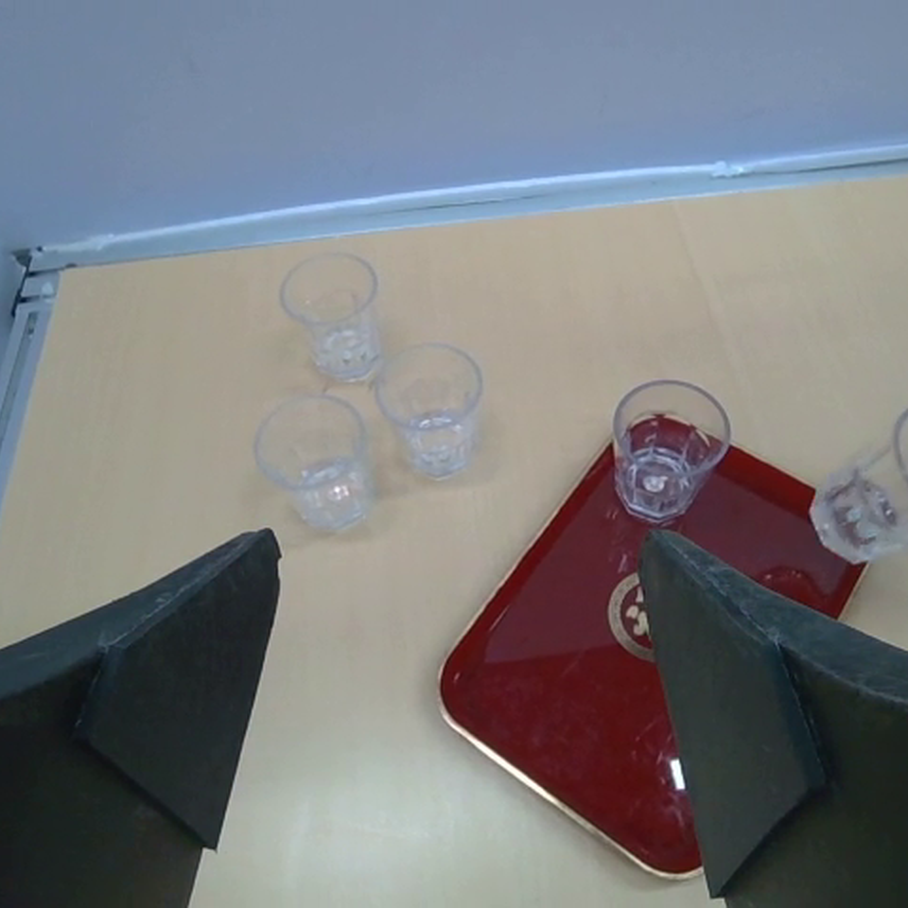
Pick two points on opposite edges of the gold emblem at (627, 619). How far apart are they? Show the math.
Actual span ≈ 4.3 cm
Opposite edges: (620, 581), (635, 656)
Span in the image = √((635 - 620)² + (656 - 581)²) = 76 px
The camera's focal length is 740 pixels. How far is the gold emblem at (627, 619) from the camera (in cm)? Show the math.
Distance = focal length · actual span / span in the image = 740 · 4.3 / 76 = 41.9 cm
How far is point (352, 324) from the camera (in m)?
0.480
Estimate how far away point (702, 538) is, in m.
0.446
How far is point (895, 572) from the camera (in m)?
0.432
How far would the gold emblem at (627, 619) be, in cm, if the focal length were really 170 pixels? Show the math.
Distance = focal length · actual span / span in the image = 170 · 4.3 / 76 = 9.6 cm
